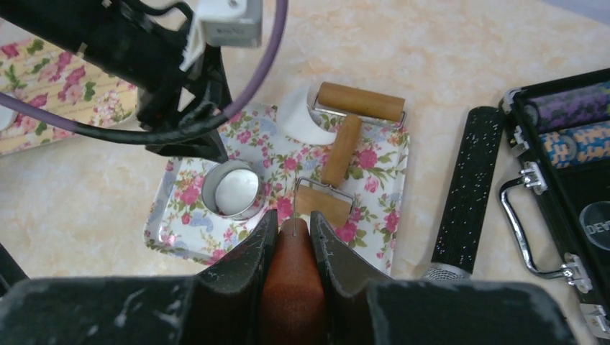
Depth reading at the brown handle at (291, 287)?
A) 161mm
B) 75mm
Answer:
B
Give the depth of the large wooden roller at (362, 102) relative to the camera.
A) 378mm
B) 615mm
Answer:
A
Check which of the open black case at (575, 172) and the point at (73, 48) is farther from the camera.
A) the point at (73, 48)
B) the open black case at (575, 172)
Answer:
B
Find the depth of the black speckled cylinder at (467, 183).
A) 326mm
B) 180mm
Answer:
A
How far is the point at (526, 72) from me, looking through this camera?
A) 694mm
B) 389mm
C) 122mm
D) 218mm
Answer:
B
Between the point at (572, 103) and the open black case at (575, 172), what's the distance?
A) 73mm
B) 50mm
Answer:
A
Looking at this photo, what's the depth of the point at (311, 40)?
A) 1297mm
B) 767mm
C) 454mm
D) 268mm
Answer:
C
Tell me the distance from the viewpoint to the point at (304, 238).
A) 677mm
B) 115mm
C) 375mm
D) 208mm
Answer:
B
